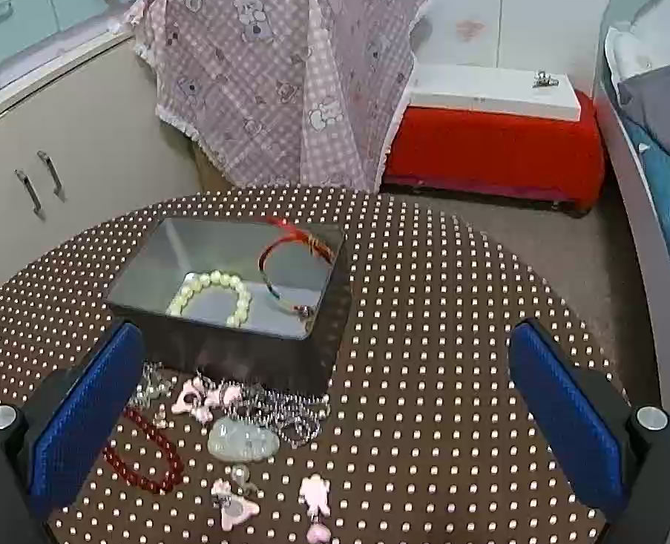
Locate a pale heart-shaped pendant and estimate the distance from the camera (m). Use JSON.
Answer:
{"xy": [245, 439], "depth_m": 0.265}

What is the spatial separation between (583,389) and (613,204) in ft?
5.511

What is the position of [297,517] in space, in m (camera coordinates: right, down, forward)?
(-0.020, 0.142, 0.235)

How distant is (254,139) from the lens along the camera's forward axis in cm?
109.2

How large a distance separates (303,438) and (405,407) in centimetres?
6.6

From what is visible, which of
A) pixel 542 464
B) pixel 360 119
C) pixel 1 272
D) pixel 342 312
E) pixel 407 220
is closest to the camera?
pixel 542 464

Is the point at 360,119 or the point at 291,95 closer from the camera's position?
the point at 291,95

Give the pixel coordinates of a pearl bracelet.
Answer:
[213, 298]

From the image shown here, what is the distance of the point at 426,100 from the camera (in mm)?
1344

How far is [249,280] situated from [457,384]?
17.7 cm

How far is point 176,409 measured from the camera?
11.14 inches

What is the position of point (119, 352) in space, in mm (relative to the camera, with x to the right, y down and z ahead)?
(-49, 20, 97)

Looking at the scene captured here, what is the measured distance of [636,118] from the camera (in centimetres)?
102.1

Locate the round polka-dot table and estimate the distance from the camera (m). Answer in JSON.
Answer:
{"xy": [438, 528], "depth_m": 0.220}

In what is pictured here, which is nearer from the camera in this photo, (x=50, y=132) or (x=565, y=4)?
(x=50, y=132)

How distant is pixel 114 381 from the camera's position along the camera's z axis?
0.093 m

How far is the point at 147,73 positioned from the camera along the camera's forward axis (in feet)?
3.307

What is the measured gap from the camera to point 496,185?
142.4 centimetres

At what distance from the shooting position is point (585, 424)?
0.239ft

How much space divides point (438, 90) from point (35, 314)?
1307mm

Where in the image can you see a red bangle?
(294, 265)
